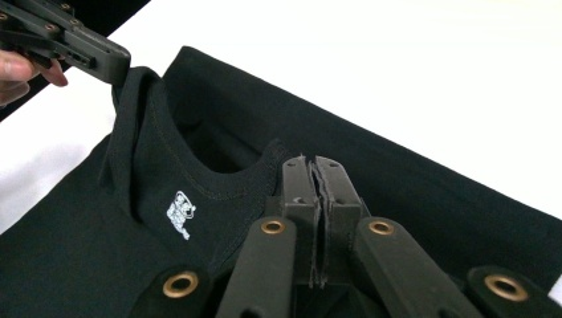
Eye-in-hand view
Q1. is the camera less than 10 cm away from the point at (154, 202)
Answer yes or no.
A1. No

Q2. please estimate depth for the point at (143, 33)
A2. 40.9 cm

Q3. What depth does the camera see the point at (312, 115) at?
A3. 23.6 cm

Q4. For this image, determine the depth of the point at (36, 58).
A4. 21.2 cm

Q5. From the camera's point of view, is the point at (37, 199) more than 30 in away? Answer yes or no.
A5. No

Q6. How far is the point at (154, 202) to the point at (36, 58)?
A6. 13.7 cm

